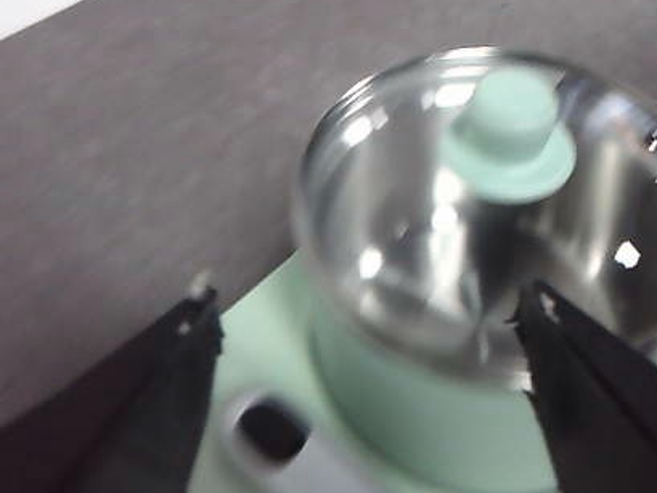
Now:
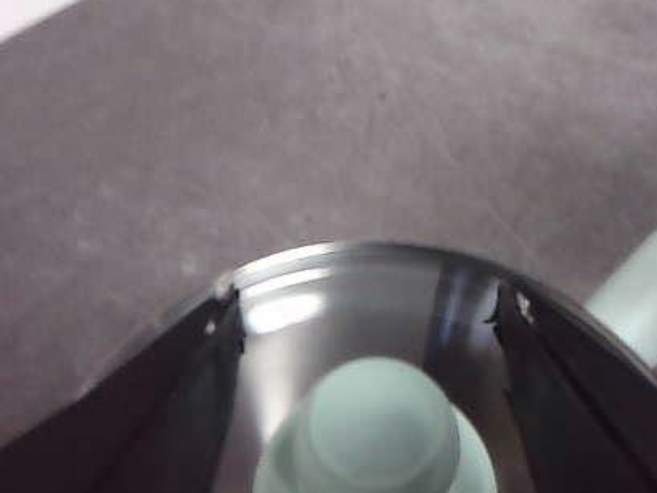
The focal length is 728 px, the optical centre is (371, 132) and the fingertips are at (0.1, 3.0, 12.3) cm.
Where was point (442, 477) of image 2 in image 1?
[547, 133]
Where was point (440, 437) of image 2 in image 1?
[549, 113]
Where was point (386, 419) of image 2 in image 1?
[522, 101]
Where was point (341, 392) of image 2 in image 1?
[498, 85]
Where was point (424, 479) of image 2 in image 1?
[539, 130]
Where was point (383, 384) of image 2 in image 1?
[520, 87]
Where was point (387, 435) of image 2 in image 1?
[522, 107]
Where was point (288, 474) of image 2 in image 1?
[461, 132]
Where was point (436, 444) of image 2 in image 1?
[547, 115]
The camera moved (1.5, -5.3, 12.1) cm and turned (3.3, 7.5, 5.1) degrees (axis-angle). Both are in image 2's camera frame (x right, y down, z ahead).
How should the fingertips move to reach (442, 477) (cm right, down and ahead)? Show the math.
Match in image 1: (547, 133)
Lens distortion: small
With the camera's turn undone = (547, 133) rotated by (-3.3, -7.5, -5.1) degrees = (450, 163)
Shift in y = 163 - 477 = -314 px
Pixels from centre = 163 - 132 = 31 px
Depth = (focal length * move down - pixels from centre * move ahead) / shift = (728 * (-5.3) - 31 * 12.1) / (-314) = (-3858.4 - 375.1) / (-314) = -4233.5 / (-314) = 13.5 cm
Right of the camera = (x - centre x) * depth / focal length = (442 - 371) * 13.5 / 728 = 1.3 cm
Down from the camera = (y - centre y) * depth / focal length = (477 - 132) * 13.5 / 728 = 6.4 cm
Offset = (right, down, depth) - fingertips = (1.3, 6.4, 13.5) - (0.1, 3.0, 12.3) = (1.2, 3.4, 1.2) cm
If I closed now, would that point be between the fingertips? no
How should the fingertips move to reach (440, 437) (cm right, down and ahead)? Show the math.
Match in image 1: (549, 113)
Lens distortion: small
With the camera's turn undone = (549, 113) rotated by (-3.3, -7.5, -5.1) degrees = (450, 144)
Shift in y = 144 - 437 = -293 px
Pixels from centre = 144 - 132 = 12 px
Depth = (focal length * move down - pixels from centre * move ahead) / shift = (728 * (-5.3) - 12 * 12.1) / (-293) = (-3858.4 - 145.2) / (-293) = -4003.6 / (-293) = 13.7 cm
Right of the camera = (x - centre x) * depth / focal length = (440 - 371) * 13.7 / 728 = 1.3 cm
Down from the camera = (y - centre y) * depth / focal length = (437 - 132) * 13.7 / 728 = 5.7 cm
Offset = (right, down, depth) - fingertips = (1.3, 5.7, 13.7) - (0.1, 3.0, 12.3) = (1.2, 2.7, 1.4) cm
If I closed now, would that point be between the fingertips? no
